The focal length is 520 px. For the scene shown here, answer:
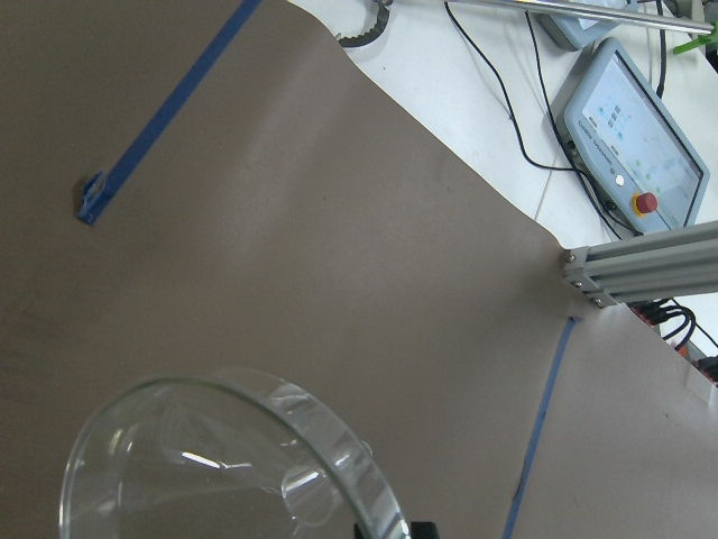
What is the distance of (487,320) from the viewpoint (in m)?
0.453

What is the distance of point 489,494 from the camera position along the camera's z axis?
0.427 m

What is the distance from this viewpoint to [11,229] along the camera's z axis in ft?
0.922

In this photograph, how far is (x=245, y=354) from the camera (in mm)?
338

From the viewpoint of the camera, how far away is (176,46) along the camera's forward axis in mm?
344

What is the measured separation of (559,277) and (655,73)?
0.572m

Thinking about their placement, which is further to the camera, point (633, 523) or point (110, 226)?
point (633, 523)

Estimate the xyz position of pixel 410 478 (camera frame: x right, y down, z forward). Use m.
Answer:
(0.038, 0.154, 0.389)

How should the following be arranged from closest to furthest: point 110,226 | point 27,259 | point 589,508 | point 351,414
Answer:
1. point 27,259
2. point 110,226
3. point 351,414
4. point 589,508

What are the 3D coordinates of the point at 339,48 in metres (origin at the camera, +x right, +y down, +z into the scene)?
(-0.016, -0.176, 0.412)

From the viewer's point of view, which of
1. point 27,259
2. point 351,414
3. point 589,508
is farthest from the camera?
point 589,508

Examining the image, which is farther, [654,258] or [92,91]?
[654,258]

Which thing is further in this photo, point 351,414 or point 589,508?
point 589,508

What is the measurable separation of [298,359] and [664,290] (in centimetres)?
33.5

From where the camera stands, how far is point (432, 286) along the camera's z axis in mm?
427

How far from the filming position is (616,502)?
509 millimetres

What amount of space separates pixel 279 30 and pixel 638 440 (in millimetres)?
521

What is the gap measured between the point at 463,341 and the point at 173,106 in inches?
11.14

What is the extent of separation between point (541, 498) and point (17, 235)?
1.456ft

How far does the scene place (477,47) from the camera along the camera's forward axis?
2.133 ft

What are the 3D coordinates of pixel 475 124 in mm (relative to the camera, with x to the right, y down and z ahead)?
(139, -179, 631)

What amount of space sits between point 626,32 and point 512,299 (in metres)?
0.620

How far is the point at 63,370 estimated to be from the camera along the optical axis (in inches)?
11.17
